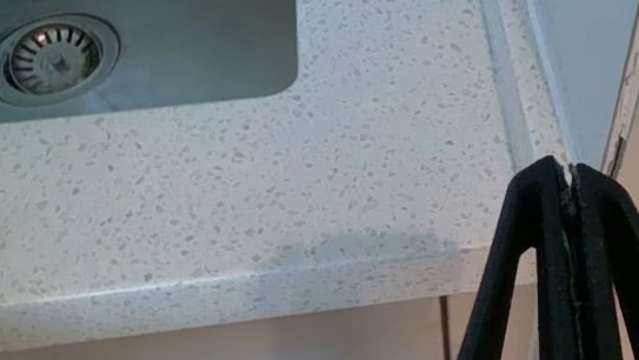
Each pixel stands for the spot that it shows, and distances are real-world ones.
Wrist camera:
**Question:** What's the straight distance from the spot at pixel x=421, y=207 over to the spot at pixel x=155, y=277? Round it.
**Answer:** Roughly 11 centimeters.

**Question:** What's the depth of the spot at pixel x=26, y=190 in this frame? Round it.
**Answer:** Roughly 38 centimeters.

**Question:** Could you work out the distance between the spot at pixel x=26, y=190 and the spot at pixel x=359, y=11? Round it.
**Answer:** Roughly 18 centimeters.

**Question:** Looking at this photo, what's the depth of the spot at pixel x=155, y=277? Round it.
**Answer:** Roughly 34 centimeters.

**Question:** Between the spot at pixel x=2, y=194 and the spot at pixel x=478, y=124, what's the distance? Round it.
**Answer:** Roughly 22 centimeters.

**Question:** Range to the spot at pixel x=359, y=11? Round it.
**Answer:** Roughly 42 centimeters.

